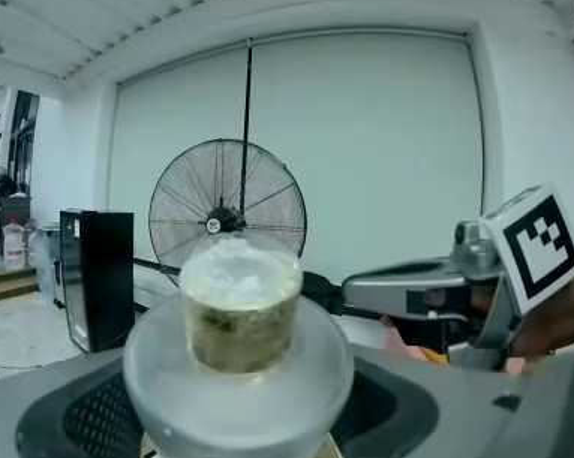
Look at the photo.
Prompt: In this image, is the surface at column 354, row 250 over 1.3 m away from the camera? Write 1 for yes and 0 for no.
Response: 1

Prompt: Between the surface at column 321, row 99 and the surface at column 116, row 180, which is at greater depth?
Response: the surface at column 116, row 180

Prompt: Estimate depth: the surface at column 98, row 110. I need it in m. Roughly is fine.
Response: 1.8 m

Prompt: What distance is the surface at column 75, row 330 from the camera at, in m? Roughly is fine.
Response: 1.1 m

